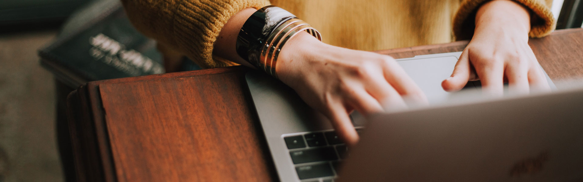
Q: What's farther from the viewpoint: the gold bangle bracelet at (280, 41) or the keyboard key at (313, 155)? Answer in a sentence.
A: Of the gold bangle bracelet at (280, 41) and the keyboard key at (313, 155), the one farther from the camera is the gold bangle bracelet.
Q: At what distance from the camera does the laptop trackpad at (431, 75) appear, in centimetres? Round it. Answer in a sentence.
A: Seen from the camera, the laptop trackpad at (431, 75) lies at a depth of 42 cm.
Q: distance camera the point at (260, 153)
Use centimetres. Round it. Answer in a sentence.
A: Seen from the camera, the point at (260, 153) lies at a depth of 34 cm.
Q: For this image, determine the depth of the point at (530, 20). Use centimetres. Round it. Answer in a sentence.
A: The camera is separated from the point at (530, 20) by 49 cm.
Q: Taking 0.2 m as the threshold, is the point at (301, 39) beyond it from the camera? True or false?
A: true
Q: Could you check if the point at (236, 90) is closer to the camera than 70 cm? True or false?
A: true
